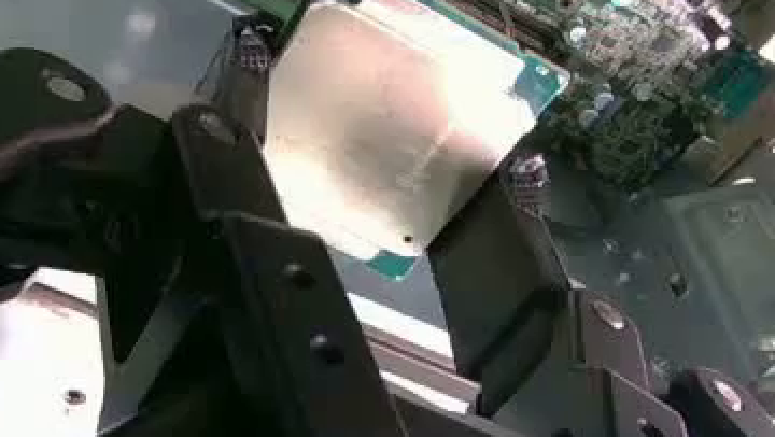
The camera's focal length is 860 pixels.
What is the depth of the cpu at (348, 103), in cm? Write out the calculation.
Actual size ~ 4.3 cm
Edge pixels: (274, 63), (483, 178)
Apparent size = sqrt((483 - 274)**2 + (178 - 63)**2) = 239 px
Depth = focal length * actual size / apparent size = 860 * 4.3 / 239 = 15.5 cm
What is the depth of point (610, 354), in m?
0.113
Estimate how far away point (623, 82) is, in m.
0.339
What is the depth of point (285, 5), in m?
0.322
